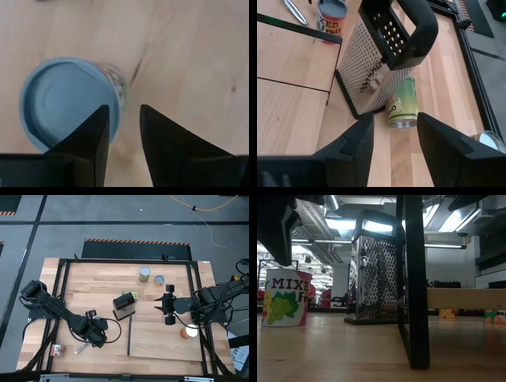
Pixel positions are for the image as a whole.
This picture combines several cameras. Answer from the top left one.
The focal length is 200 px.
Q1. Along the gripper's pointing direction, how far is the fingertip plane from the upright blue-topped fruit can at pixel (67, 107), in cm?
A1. Close to 1.3 centimetres.

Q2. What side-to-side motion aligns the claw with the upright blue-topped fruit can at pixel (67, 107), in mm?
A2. Roughly 33 millimetres to the left for the upright blue-topped fruit can at pixel (67, 107).

